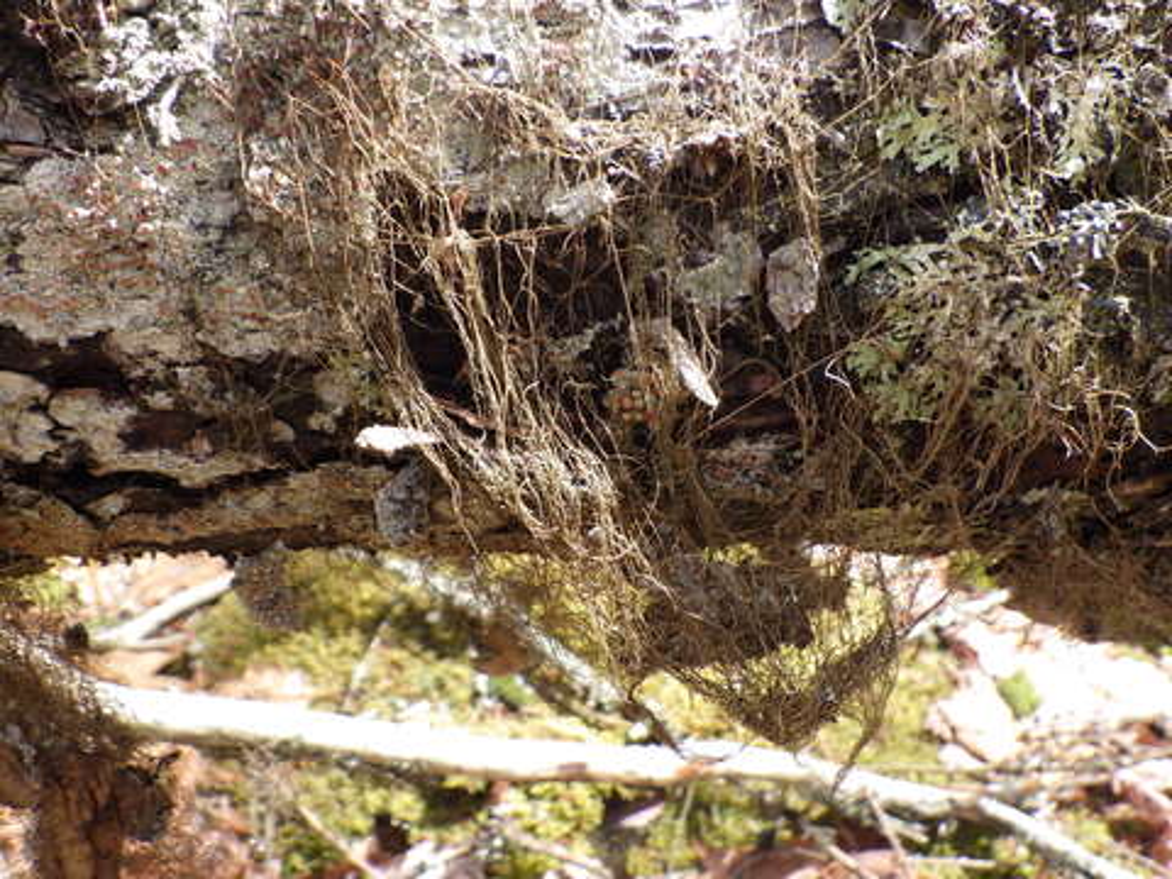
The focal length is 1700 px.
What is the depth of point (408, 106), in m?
0.543
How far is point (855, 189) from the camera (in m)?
0.548
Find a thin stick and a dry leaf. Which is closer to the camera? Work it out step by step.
Thin stick: pixel (159, 616), depth ≈ 94.7 cm
Dry leaf: pixel (394, 438), depth ≈ 55.2 cm
Compare the depths: 55.2 < 94.7
Answer: dry leaf
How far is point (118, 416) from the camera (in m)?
0.561
